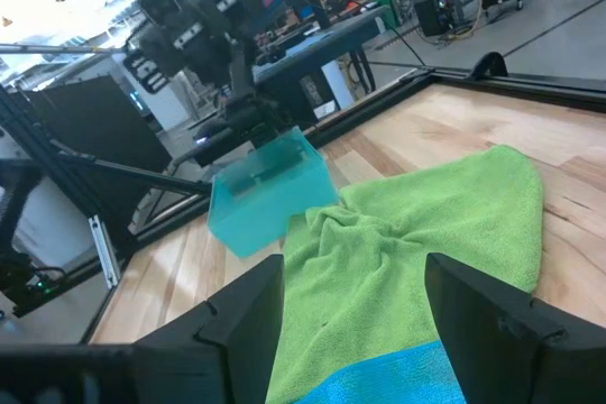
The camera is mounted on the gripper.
Q1. Advance the TCP 18 cm along its approach direction: would it remain short of the lime green microfiber towel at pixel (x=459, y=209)? Answer in JSON.
A1. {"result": true}

Q2. Sideways, where's the lime green microfiber towel compared to the fingertips? [cm] Answer in JSON. Use signs: + is right.
A2. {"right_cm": 13.1}

